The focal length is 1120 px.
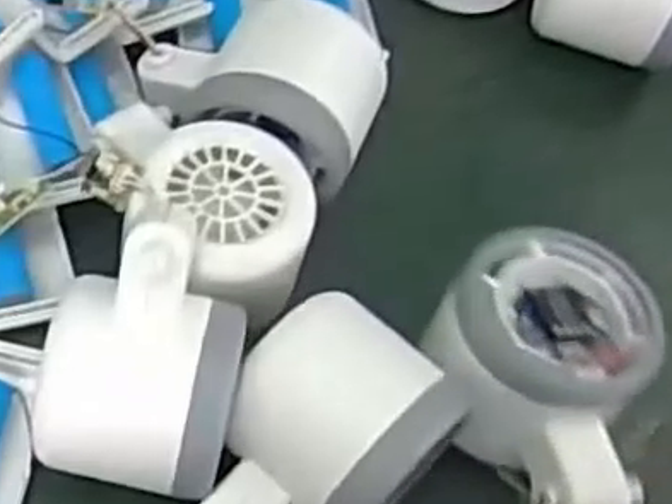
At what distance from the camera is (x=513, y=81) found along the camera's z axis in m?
0.462

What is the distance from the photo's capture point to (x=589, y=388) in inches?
13.01

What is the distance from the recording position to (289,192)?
0.351 metres

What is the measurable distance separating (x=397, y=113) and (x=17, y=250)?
16.1 cm

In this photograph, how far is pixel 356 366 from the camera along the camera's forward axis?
1.100 ft

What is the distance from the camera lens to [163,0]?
0.421 meters

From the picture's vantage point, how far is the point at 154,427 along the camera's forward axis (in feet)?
0.999

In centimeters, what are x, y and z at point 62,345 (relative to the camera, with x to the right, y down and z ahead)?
(-7.7, 2.7, 30.6)

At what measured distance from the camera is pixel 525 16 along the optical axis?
0.467 metres

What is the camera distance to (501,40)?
1.532 feet

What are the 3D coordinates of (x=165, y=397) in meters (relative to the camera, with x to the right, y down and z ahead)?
(-0.048, 0.040, 0.304)

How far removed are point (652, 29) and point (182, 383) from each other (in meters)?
0.236

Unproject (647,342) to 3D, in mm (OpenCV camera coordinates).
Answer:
(87, 26, 345)

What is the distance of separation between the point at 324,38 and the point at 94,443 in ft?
0.548

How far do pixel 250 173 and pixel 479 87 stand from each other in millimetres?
140

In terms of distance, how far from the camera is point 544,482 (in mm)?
333
